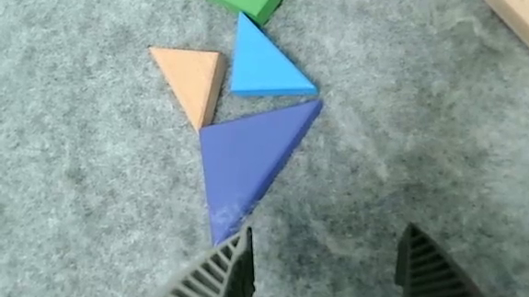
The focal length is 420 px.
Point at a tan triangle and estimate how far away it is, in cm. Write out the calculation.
Location: (193, 72)
Edge pixels: (173, 89), (225, 59)
Apparent span = sqrt((225 - 173)**2 + (89 - 59)**2) = 60 px
Real span ~ 2.2 cm
Depth = focal length * real span / apparent span = 420 * 2.2 / 60 = 15.4 cm
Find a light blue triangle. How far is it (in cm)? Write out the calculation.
Location: (262, 72)
Edge pixels: (235, 95), (280, 51)
Apparent span = sqrt((280 - 235)**2 + (95 - 51)**2) = 63 px
Real span ~ 2.2 cm
Depth = focal length * real span / apparent span = 420 * 2.2 / 63 = 14.7 cm
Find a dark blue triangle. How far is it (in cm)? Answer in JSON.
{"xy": [246, 150], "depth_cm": 13.6}
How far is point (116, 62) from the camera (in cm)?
17.1
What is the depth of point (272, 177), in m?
0.134
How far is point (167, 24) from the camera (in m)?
0.169
